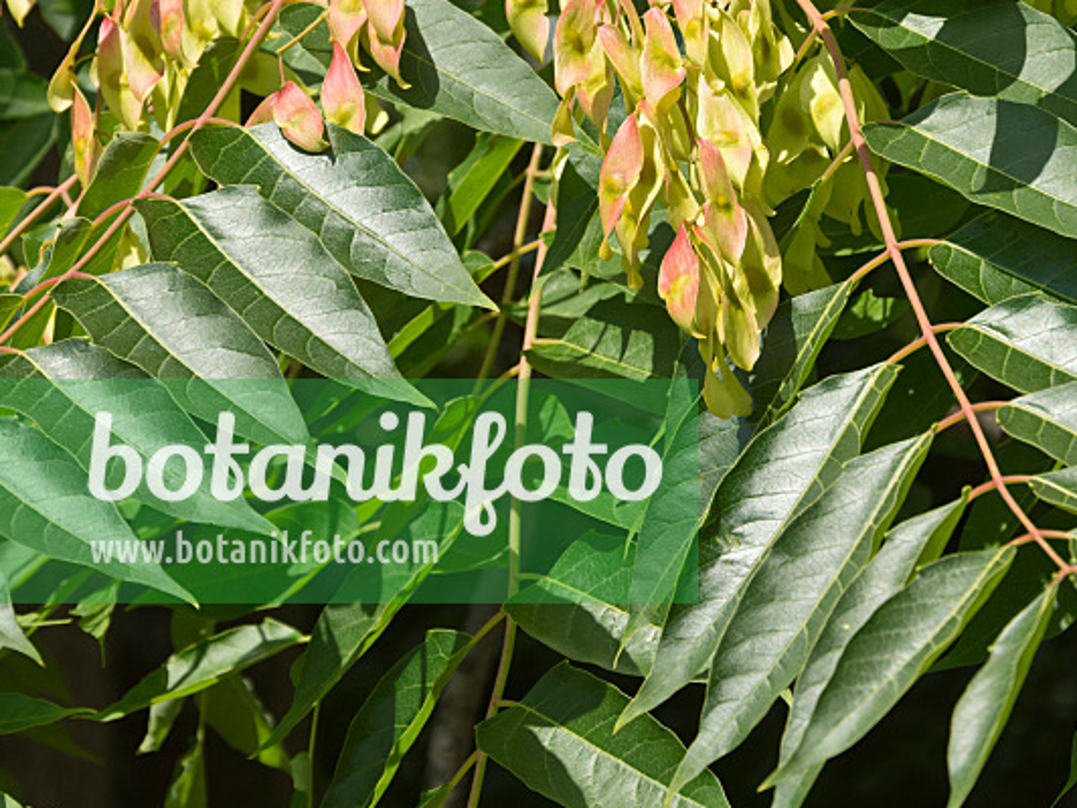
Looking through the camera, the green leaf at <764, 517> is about 69.7 cm away.
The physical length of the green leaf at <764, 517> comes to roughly 10.6 cm.
